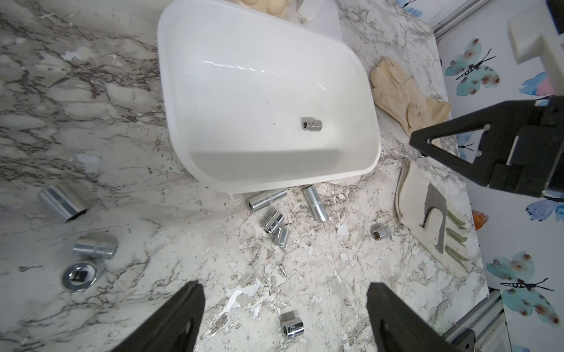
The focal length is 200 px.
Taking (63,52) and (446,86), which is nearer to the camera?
(63,52)

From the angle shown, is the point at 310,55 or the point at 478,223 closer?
the point at 310,55

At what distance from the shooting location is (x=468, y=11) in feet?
1.85

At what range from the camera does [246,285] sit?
21.5 cm

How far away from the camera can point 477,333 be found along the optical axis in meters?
0.44

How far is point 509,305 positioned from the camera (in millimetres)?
518

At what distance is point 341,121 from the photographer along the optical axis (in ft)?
1.01

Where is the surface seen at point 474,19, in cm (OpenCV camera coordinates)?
(54.9, -43.5, 56.9)

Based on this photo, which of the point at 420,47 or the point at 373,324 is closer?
the point at 373,324

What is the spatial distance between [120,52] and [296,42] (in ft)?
0.60

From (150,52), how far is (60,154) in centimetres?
12.1

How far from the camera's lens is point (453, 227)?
1.485 feet

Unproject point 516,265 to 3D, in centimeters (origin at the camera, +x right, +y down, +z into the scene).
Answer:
(60.0, 20.8, 50.7)

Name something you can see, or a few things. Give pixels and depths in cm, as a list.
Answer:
- table (305, 274): 25.4 cm

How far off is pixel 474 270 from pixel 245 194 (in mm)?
599

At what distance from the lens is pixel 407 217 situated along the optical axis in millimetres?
367

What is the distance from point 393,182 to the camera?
377 mm

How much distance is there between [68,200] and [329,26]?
39.0cm
